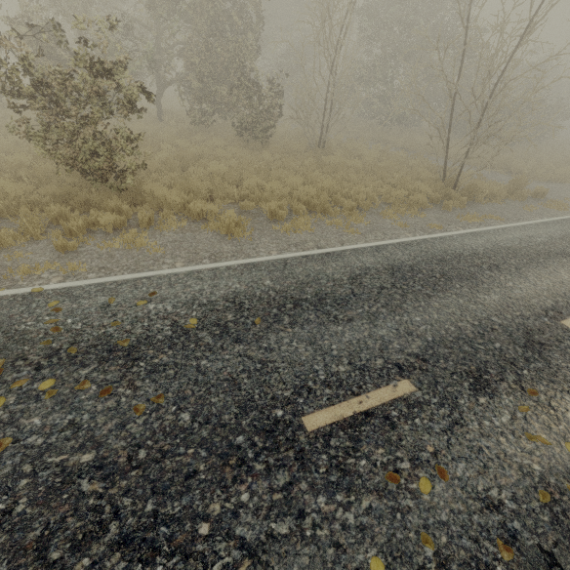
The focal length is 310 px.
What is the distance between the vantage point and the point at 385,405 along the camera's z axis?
3539mm

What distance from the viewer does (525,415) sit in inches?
142

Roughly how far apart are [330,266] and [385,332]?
6.62 feet

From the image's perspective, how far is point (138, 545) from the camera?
2324mm

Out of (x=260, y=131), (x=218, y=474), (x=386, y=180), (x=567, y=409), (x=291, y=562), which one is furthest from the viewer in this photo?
(x=260, y=131)

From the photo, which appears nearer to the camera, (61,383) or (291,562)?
(291,562)

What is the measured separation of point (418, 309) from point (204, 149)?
36.6 feet

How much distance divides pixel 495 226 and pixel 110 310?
1017cm

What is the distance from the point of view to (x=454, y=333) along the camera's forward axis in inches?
187

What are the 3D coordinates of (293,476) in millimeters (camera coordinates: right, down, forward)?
(78, 1757, 2817)

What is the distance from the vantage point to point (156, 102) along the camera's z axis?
716 inches

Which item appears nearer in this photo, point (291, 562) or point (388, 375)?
point (291, 562)

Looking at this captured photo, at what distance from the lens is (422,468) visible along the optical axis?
299cm

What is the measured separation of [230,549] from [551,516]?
2859 mm

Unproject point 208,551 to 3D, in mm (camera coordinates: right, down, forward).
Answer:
(-577, 2020, 2326)

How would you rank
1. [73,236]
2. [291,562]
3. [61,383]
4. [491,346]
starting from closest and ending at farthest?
[291,562] → [61,383] → [491,346] → [73,236]

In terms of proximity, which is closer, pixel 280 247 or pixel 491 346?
pixel 491 346

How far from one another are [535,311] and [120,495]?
658 centimetres

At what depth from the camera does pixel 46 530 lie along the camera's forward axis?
7.70ft

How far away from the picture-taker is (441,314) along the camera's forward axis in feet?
16.8

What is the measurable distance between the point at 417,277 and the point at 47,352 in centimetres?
602

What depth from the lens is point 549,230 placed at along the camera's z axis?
9.28 m

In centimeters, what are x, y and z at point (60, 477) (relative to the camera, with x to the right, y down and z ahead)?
(-191, 164, 265)
